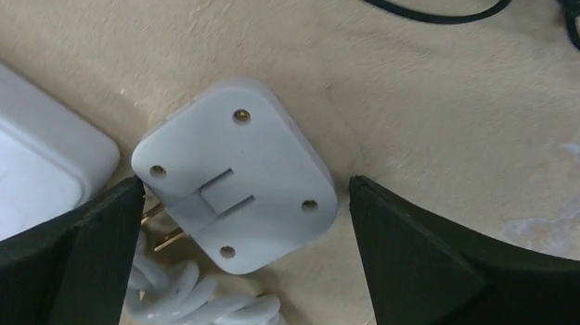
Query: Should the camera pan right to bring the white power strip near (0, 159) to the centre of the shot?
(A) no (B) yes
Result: (A) no
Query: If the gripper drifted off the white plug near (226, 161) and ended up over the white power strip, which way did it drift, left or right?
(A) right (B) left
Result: (B) left
